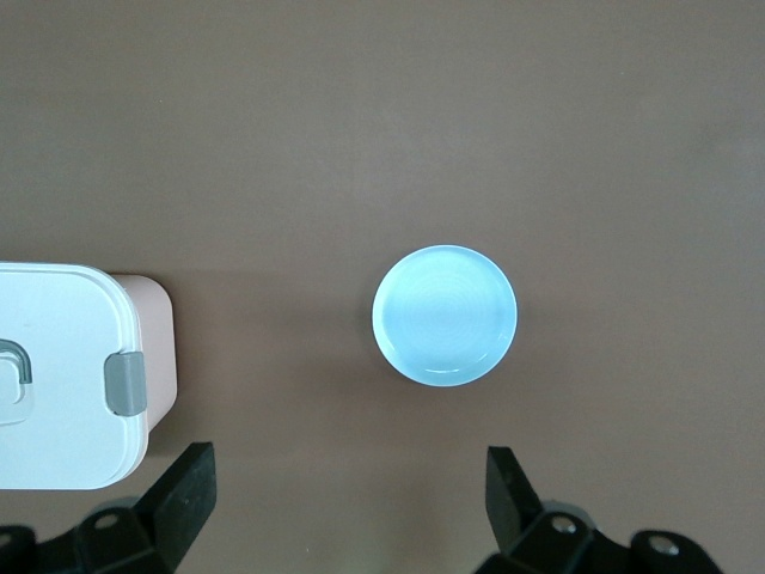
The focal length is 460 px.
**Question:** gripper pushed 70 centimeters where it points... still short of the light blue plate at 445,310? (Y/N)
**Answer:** N

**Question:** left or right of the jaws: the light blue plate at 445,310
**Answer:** right

